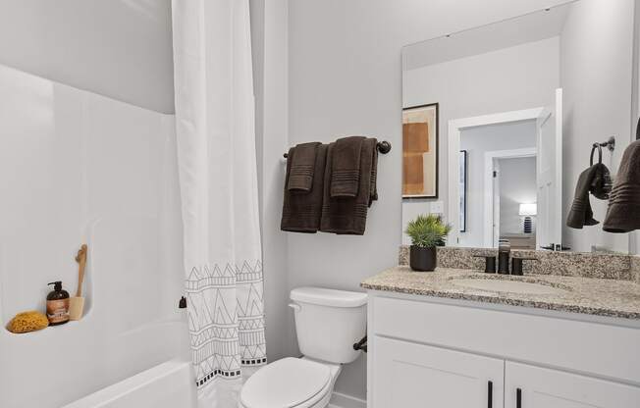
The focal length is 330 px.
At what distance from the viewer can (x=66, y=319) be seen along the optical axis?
4.54ft

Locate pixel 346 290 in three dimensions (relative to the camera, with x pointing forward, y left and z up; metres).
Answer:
(1.86, -0.15, -0.49)

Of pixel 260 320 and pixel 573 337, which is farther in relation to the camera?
pixel 260 320

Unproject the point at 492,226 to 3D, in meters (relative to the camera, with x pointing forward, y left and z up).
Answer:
(1.54, -0.80, -0.10)

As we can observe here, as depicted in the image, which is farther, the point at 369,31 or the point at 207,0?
the point at 369,31

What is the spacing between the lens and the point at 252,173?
157cm

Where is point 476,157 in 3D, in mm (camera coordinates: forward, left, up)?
(1568, -740, 220)

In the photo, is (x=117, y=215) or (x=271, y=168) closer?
(x=117, y=215)

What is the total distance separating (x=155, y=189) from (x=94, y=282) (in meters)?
0.53

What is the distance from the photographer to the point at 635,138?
121cm

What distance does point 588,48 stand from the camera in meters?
1.36

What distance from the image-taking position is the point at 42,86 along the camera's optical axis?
4.40 feet

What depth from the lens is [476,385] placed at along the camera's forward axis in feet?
3.47

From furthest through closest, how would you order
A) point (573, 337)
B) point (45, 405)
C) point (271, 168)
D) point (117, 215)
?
point (271, 168) → point (117, 215) → point (45, 405) → point (573, 337)

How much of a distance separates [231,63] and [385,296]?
3.97 feet

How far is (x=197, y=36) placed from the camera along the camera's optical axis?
1.36 meters

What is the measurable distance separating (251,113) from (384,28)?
847mm

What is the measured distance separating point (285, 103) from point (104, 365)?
1638 mm

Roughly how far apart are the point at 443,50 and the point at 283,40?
3.13 feet

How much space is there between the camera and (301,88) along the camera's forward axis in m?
2.01

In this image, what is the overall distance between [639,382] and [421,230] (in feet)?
2.70

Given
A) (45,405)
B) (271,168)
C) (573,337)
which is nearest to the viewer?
(573,337)

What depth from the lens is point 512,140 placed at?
4.90ft
